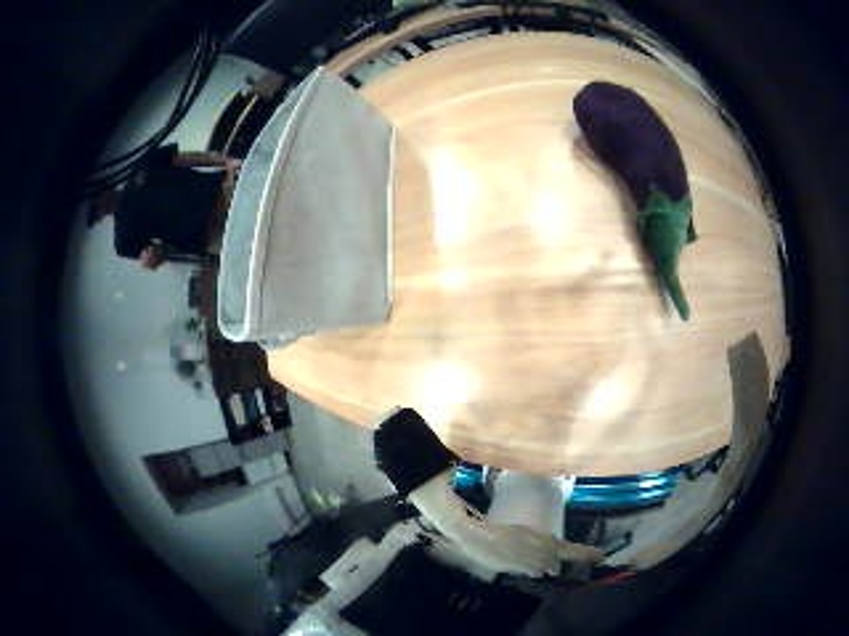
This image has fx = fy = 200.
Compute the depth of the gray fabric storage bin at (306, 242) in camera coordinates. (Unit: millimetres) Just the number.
146
